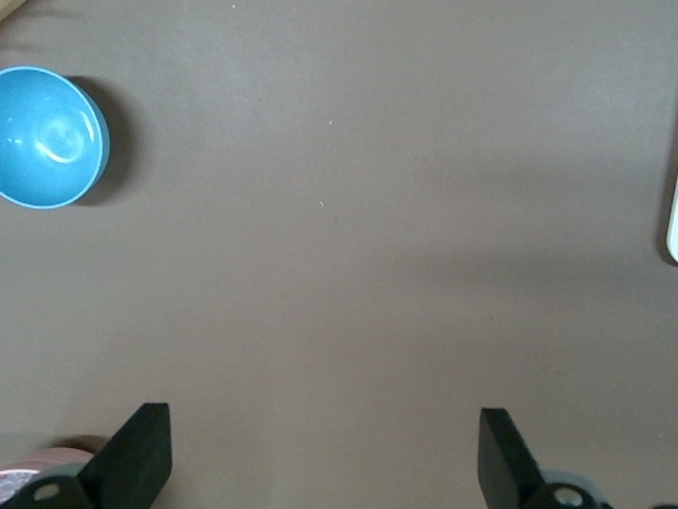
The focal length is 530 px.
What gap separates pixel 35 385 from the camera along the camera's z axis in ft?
2.074

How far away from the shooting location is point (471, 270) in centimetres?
57.0

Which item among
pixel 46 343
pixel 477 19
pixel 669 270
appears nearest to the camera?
pixel 477 19

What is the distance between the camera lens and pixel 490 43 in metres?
0.513

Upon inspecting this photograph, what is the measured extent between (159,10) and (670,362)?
0.672 metres

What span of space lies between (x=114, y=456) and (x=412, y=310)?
1.579ft

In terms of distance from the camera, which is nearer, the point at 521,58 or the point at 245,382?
the point at 521,58

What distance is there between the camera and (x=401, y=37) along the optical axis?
20.32 inches

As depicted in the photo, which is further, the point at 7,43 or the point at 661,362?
the point at 661,362

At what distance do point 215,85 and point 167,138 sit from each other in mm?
76

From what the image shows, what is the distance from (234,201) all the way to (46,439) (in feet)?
1.241

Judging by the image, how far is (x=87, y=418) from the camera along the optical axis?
64.0 cm

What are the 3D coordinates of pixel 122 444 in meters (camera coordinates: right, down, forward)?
(-0.052, 0.045, 0.128)

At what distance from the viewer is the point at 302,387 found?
24.21 inches

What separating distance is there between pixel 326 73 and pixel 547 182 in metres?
0.257

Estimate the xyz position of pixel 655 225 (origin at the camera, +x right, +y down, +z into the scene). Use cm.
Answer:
(34.1, -3.1, 54.8)

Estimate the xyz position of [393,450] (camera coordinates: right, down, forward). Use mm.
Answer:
(65, 232, 628)

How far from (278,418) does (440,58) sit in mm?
441

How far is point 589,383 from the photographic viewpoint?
0.596 metres

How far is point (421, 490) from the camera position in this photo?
0.640m

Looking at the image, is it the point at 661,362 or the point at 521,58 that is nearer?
the point at 521,58

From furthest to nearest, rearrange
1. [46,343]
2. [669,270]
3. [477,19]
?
[46,343] > [669,270] > [477,19]

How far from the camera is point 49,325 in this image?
613 millimetres
